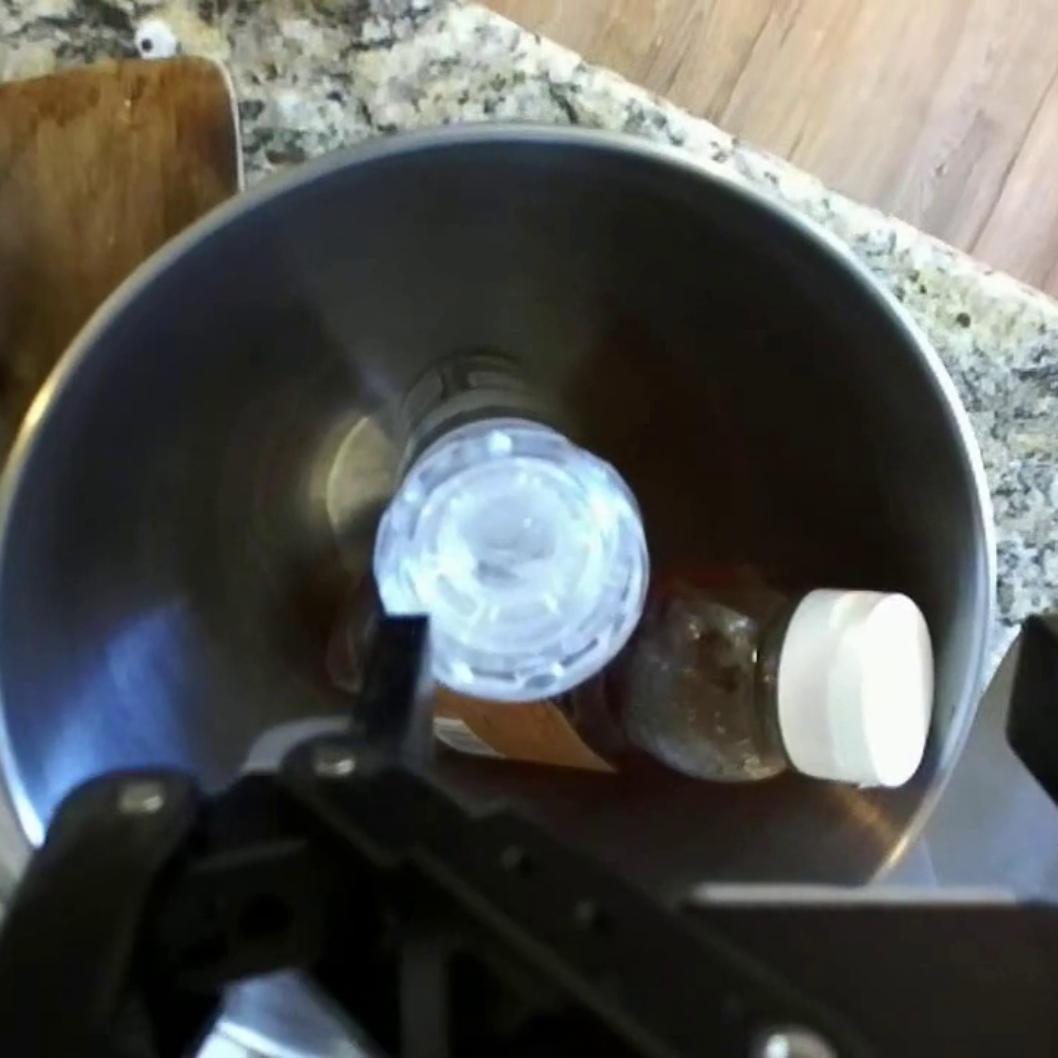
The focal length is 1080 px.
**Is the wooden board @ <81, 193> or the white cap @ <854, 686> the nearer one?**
The white cap, by the look of it.

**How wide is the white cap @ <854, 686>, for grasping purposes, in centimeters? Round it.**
Just about 3 centimeters.

